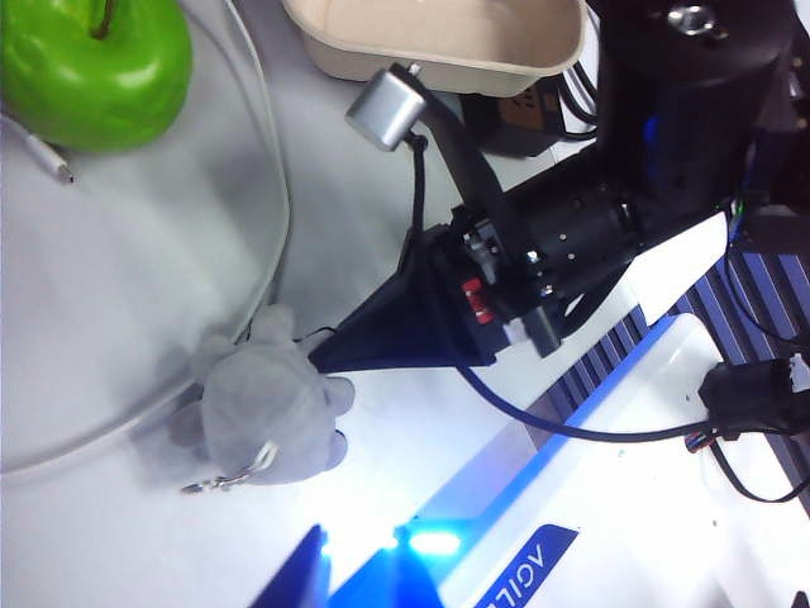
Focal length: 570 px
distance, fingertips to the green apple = 22.1 cm
